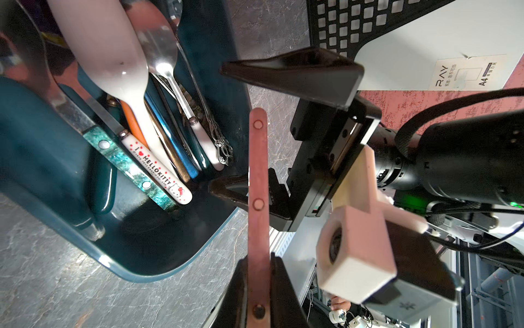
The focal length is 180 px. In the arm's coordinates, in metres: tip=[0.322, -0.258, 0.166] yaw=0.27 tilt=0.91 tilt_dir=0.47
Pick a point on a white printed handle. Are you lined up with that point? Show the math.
White printed handle: pixel (168, 180)
Going straight down, the gripper lands at: (151, 192)
Gap right in the image ≈ 0.014 m
Gap up in the image ≈ 0.010 m
Image right, in the arm's axes = (cos(yaw), sin(yaw)) = (cos(0.27), sin(0.27)) = (0.964, 0.267)
Image up, in the arm's axes = (-sin(yaw), cos(yaw)) = (-0.267, 0.964)
Move = gap right × image right + gap up × image up = 0.014 × (0.964, 0.267) + 0.010 × (-0.267, 0.964) = (0.011, 0.013) m
Target = tip + move = (0.322, -0.258) + (0.011, 0.013) = (0.333, -0.245) m
Length of the move = √(0.011² + 0.013²) = 0.017 m
Lined up (within 0.02 m)? 0.017 < 0.02, so yes
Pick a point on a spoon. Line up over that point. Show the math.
Spoon: pixel (155, 34)
Going straight down, the gripper lands at: (151, 192)
Gap right in the image ≈ 0.017 m
Gap up in the image ≈ 0.121 m
Image right, in the arm's axes = (cos(yaw), sin(yaw)) = (cos(0.27), sin(0.27)) = (0.964, 0.267)
Image up, in the arm's axes = (-sin(yaw), cos(yaw)) = (-0.267, 0.964)
Move = gap right × image right + gap up × image up = 0.017 × (0.964, 0.267) + 0.121 × (-0.267, 0.964) = (-0.016, 0.121) m
Target = tip + move = (0.322, -0.258) + (-0.016, 0.121) = (0.306, -0.137) m
Length of the move = √((-0.016)² + 0.121²) = 0.122 m
Lined up before the move (within 0.02 m)? 0.122 ≥ 0.02, so no
